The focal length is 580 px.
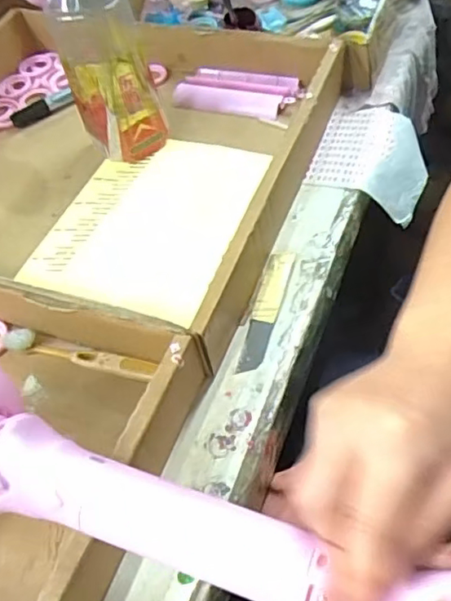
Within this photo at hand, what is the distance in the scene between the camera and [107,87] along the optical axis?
49.2 cm

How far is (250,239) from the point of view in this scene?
419 mm

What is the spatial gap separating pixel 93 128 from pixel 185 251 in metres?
0.152

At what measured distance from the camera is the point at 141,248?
0.479 metres

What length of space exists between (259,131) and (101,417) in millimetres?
314

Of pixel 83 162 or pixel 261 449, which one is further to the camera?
pixel 83 162

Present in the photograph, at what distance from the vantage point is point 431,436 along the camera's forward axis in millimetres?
239

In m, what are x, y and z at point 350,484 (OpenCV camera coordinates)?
(0.053, 0.078, 0.242)

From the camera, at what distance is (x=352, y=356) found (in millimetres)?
1042

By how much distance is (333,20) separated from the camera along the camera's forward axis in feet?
2.108

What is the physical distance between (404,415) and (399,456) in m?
0.017

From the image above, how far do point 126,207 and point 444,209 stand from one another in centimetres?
27.1

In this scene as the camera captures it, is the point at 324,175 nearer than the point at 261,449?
No

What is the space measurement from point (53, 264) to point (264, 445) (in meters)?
0.222

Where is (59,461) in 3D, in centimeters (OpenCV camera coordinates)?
(-8.3, 8.1, 29.4)

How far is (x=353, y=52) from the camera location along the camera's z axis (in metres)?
0.553

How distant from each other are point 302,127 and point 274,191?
65 mm

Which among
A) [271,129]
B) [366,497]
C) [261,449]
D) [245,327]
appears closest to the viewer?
[366,497]

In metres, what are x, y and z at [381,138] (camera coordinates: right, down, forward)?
(0.146, -0.151, 0.539)

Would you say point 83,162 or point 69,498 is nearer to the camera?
point 69,498

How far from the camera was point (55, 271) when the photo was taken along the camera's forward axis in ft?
1.524

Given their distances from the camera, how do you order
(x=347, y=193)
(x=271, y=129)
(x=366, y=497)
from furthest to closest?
(x=271, y=129) > (x=347, y=193) > (x=366, y=497)

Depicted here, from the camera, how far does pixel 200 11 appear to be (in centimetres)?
67.6
